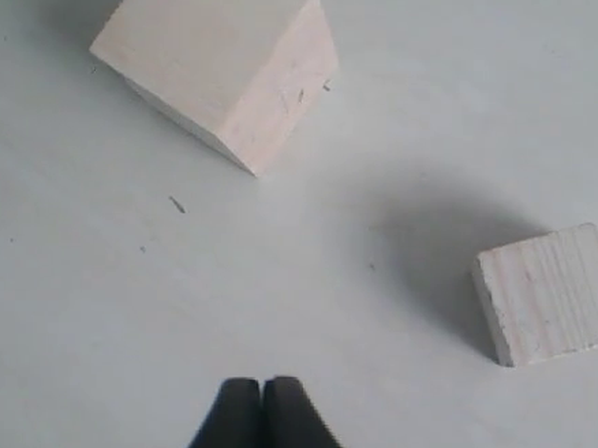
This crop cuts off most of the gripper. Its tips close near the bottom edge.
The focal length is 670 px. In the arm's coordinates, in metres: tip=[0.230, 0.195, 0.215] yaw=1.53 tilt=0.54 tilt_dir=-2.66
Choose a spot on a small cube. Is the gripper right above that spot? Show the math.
Small cube: at (548, 288)
Where the gripper would land: (375, 354)
Offset right in the image ≈ 0.075 m
Offset up in the image ≈ 0.032 m
Image right, in the arm's axes = (cos(yaw), sin(yaw)) = (cos(1.53), sin(1.53)) = (0.041, 0.999)
Image up, in the arm's axes = (-sin(yaw), cos(yaw)) = (-0.999, 0.041)
Move = offset right · image right + offset up · image up = 0.075 · (0.041, 0.999) + 0.032 · (-0.999, 0.041) = (-0.029, 0.076) m
Target = tip + move = (0.230, 0.195) + (-0.029, 0.076) = (0.201, 0.271) m
Length of the move = √((-0.029)² + 0.076²) = 0.081 m
Lined up (within 0.02 m)? 0.081 ≥ 0.02, so no
